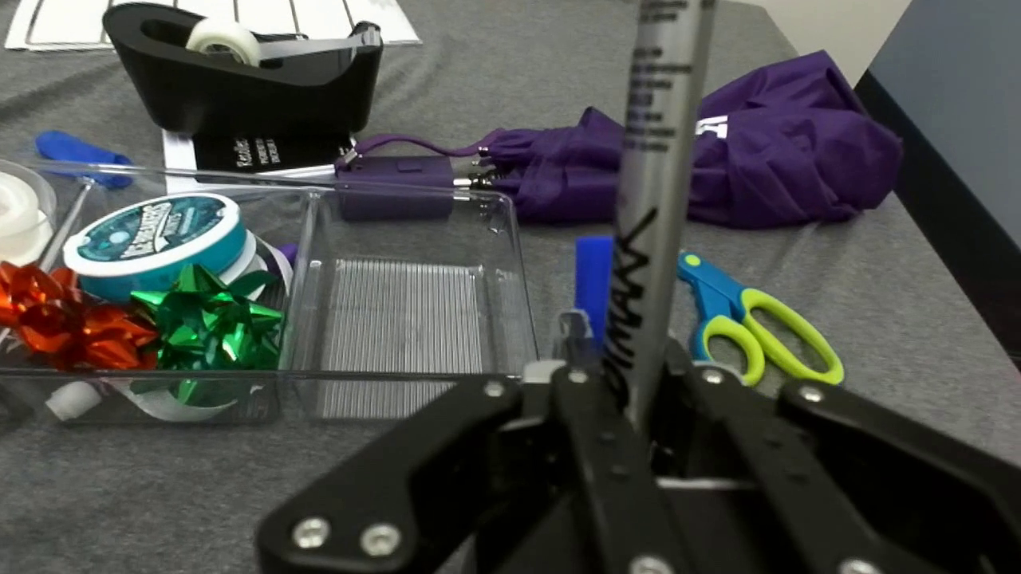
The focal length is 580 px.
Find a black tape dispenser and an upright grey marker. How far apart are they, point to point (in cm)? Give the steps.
Black tape dispenser: pixel (248, 88), depth ≈ 36.8 cm
Upright grey marker: pixel (661, 151), depth ≈ 11.6 cm
Gap across the image ≈ 21.8 cm
Depth gap = 36.8 − 11.6 = 25.2 cm
Straight-line distance = √(gap across the image² + depth gap²) = √(21.8² + 25.2²) = 33.3 cm
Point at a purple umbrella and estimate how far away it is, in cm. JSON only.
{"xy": [782, 167], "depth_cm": 41.6}
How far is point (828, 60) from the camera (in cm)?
45.8
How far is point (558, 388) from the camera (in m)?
0.121
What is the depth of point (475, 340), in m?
0.335
